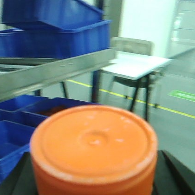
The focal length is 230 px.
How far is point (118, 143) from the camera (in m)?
0.083
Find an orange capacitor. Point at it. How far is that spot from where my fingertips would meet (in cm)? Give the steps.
Where the fingertips would meet: pixel (91, 160), depth ~ 12.0 cm
Orange capacitor: pixel (94, 158), depth ~ 7.7 cm
Ahead = object depth - fingertip depth = 7.7 - 12.0 = -4.3 cm
Right of the fingertips ~ 0.1 cm
Down from the fingertips ~ -1.2 cm
Straight-line distance = sqrt(ahead**2 + right**2 + down**2) = sqrt((-4.3)**2 + 0.1**2 + (-1.2)**2) = 4.5 cm
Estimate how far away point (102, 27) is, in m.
1.248
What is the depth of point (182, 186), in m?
0.093
